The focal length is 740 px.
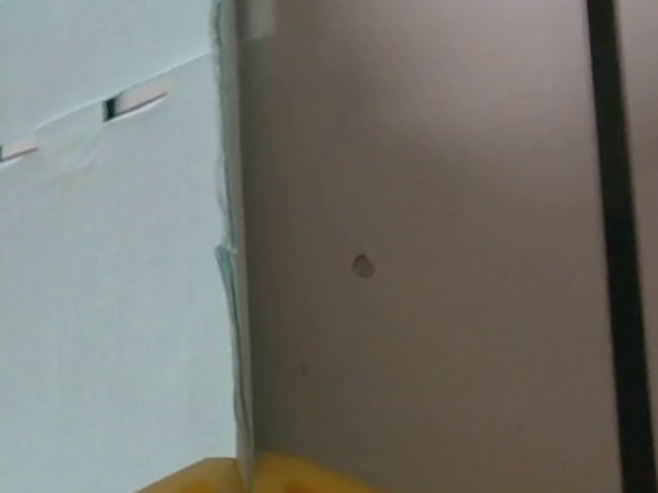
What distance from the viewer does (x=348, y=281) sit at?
0.391ft

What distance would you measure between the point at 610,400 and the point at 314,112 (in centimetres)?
6.3

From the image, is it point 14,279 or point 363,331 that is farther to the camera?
point 14,279

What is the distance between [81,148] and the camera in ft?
0.518

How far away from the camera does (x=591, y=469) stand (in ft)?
0.320

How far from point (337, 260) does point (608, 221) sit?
41 millimetres

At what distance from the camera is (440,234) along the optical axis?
11.2 cm

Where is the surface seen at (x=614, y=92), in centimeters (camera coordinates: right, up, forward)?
(3.7, 2.0, 10.0)

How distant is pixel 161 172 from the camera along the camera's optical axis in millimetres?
144

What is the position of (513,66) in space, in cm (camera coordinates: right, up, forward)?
(2.6, 2.6, 10.8)

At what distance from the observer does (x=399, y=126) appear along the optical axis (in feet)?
0.384

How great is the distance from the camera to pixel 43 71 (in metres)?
0.168

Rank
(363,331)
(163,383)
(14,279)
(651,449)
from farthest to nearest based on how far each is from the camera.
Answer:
1. (14,279)
2. (163,383)
3. (363,331)
4. (651,449)

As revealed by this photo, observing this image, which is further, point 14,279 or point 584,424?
point 14,279

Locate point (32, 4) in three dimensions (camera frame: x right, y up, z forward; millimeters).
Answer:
(-73, 60, 174)

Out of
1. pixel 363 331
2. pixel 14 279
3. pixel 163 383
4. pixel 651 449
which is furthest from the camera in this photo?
pixel 14 279

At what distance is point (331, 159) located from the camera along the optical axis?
12.3 centimetres

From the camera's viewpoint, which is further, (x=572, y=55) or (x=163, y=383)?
(x=163, y=383)

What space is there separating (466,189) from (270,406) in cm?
4.8

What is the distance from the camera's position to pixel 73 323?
15.3 centimetres

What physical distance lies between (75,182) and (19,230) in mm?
23

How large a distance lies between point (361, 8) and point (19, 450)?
119mm

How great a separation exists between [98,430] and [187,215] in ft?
0.157
